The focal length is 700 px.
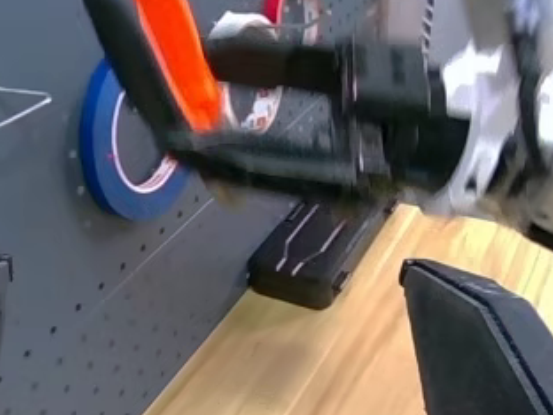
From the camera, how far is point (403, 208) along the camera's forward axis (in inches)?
30.22

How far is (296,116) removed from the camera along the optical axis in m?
0.681

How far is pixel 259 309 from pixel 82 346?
22.2 centimetres

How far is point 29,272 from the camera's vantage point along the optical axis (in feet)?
1.238

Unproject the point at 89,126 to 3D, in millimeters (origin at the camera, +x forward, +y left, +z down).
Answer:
(392, 107, -47)

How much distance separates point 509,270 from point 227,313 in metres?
0.259

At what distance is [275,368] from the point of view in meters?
0.563

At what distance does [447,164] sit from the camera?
30.9 cm

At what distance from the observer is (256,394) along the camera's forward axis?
0.538 m

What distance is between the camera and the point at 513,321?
10.4 centimetres

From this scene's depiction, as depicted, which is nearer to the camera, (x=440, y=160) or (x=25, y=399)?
(x=440, y=160)

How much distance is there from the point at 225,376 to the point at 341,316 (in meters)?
0.120

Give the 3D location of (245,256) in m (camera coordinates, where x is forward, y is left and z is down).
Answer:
(0.629, 0.029, 0.043)

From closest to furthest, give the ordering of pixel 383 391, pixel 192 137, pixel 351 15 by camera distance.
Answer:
pixel 192 137, pixel 383 391, pixel 351 15

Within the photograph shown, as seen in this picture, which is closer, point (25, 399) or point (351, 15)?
point (25, 399)

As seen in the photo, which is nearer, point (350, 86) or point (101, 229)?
point (350, 86)

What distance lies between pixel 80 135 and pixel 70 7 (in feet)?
0.232

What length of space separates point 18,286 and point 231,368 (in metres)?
0.235

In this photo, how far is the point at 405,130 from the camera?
30.8 cm

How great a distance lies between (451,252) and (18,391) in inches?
17.47

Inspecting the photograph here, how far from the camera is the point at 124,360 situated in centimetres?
48.1

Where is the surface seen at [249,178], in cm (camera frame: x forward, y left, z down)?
(29.3, 1.2, -1.2)

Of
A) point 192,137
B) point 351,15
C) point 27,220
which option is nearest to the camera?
point 192,137
